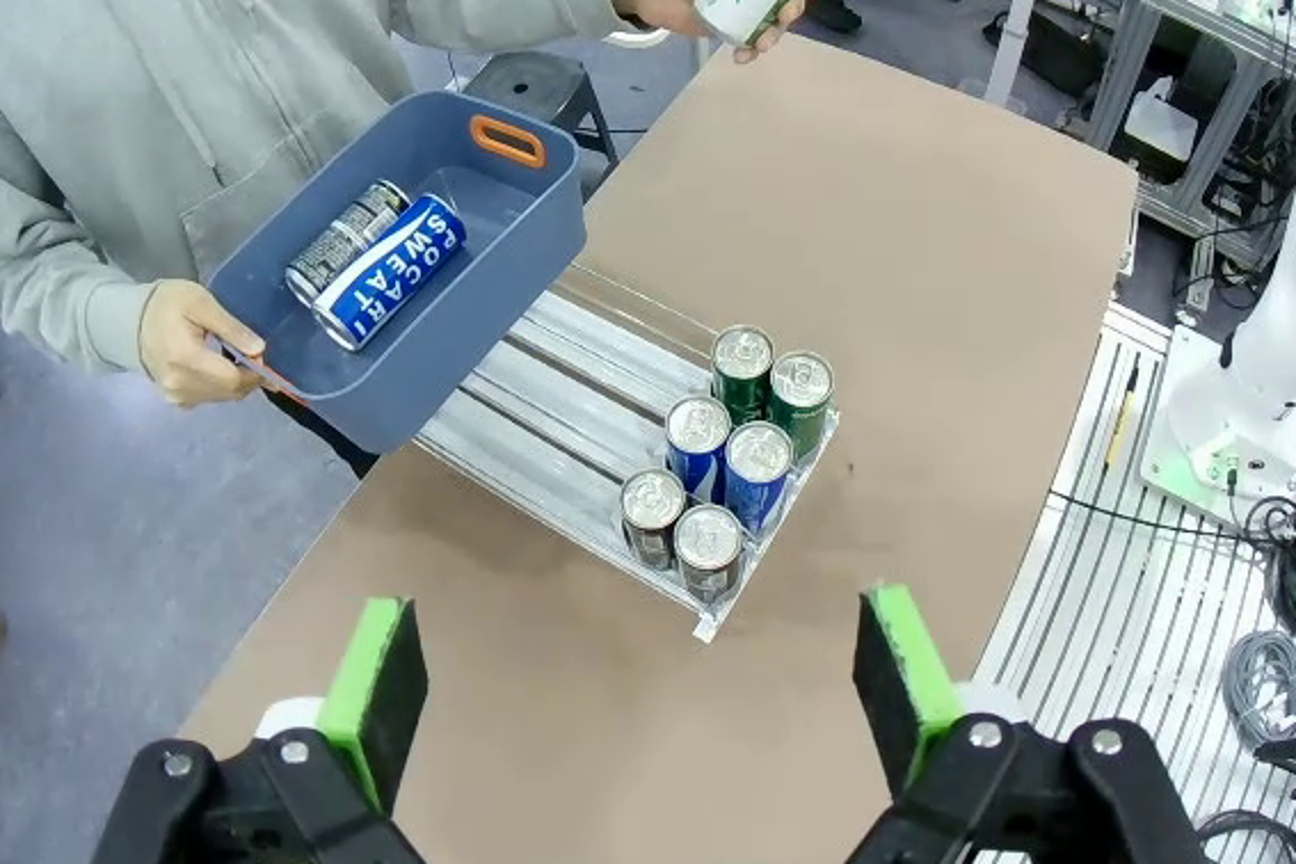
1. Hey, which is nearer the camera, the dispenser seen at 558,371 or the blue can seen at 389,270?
blue can
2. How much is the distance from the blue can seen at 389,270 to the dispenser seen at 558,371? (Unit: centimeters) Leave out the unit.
25.9
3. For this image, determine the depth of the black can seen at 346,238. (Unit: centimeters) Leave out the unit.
63.8
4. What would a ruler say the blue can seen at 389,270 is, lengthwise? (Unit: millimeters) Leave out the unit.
138
